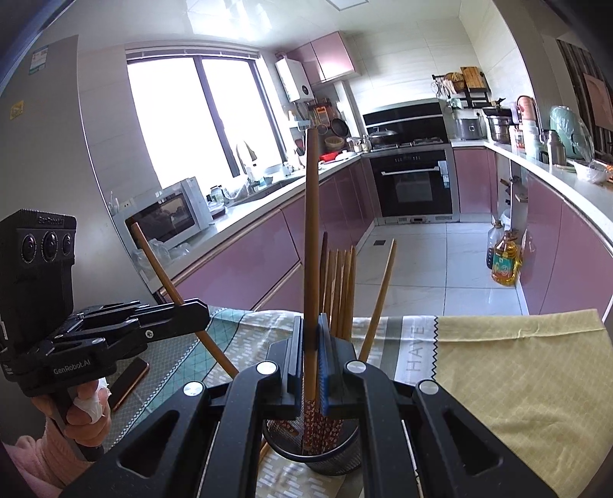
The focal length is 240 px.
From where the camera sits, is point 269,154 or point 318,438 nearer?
point 318,438

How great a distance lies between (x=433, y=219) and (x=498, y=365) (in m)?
2.194

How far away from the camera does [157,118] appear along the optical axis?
1092mm

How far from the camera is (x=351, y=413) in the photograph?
6.8 cm

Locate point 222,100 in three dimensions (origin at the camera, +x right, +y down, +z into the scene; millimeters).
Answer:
(-727, -1392, 1536)

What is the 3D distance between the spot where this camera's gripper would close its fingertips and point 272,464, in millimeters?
205

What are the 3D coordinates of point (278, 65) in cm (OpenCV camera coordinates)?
(-30.5, -207.5, 178.1)

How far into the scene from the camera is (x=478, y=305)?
3.608ft

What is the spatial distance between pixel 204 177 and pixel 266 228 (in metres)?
0.830

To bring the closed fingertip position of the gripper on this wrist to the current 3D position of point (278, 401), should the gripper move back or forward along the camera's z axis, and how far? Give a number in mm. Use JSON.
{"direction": "back", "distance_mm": 62}

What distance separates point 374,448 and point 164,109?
6.047 ft

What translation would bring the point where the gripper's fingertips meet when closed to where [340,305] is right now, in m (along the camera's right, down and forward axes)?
(0.025, -0.004, 0.057)

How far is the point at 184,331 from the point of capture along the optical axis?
0.408 ft

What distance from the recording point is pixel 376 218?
237.5 centimetres

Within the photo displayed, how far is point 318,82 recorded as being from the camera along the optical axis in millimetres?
2021

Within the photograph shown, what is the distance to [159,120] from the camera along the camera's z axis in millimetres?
1107

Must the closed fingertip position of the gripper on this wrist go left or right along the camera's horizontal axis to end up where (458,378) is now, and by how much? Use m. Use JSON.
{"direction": "right", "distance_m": 0.178}

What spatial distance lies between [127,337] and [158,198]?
2.950ft

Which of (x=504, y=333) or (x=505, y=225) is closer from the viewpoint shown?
(x=504, y=333)

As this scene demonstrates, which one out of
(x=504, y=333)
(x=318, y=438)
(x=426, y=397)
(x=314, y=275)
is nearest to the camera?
(x=426, y=397)

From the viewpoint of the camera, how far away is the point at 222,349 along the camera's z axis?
0.395 meters

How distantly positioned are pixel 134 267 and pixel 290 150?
80.75 inches

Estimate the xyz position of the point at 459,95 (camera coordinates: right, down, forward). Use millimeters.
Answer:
(1554, -1733, 1553)

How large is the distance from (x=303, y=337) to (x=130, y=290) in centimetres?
62.1

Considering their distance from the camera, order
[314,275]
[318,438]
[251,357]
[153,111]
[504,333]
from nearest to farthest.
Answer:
[314,275] < [318,438] < [504,333] < [251,357] < [153,111]

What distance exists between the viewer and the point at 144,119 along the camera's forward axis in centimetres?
101.2

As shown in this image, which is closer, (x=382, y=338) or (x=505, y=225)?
(x=382, y=338)
